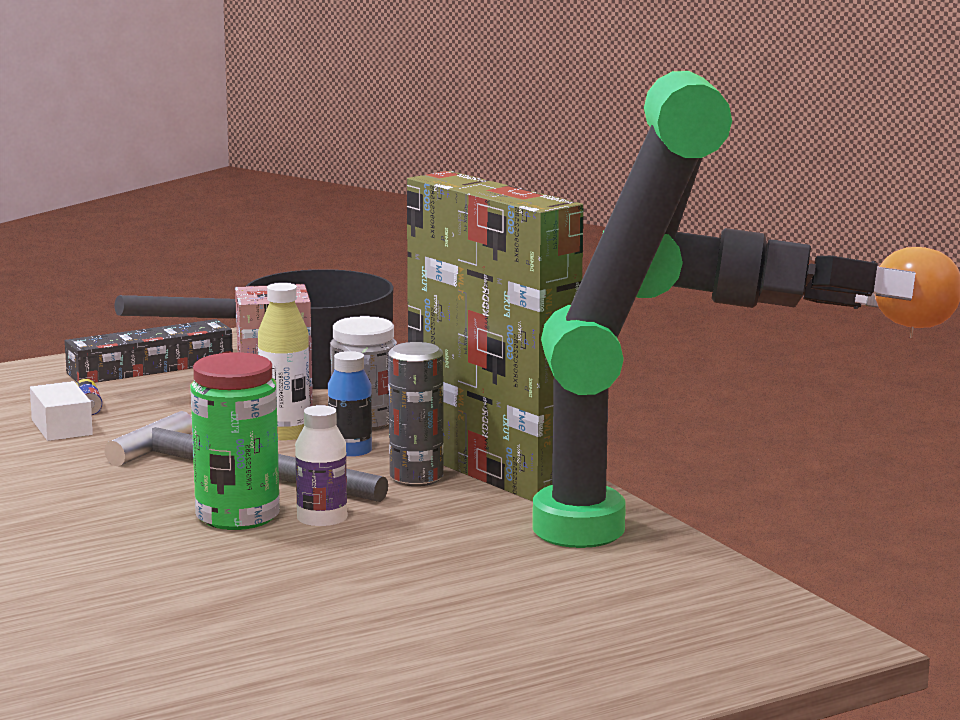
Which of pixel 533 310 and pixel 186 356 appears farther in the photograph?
pixel 186 356

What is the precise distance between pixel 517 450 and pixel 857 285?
1.237 ft

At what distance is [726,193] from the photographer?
5.547 metres

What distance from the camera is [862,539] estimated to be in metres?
3.620

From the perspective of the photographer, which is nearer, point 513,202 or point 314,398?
point 513,202

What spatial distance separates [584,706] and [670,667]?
0.327ft

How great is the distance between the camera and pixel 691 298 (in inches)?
200.47

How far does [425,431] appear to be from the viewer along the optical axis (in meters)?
2.057

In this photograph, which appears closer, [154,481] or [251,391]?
[251,391]

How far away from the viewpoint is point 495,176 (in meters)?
5.965

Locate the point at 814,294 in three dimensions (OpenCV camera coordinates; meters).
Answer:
(0.310, -0.061, 1.967)

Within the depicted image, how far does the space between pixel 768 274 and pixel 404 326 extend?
3.009 meters

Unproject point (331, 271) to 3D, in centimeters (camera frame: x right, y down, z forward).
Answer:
(-17.5, -10.4, 249.8)

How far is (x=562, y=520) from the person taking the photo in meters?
1.917

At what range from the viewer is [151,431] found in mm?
2158

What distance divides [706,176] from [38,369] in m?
3.355

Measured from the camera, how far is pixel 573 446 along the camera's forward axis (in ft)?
6.277
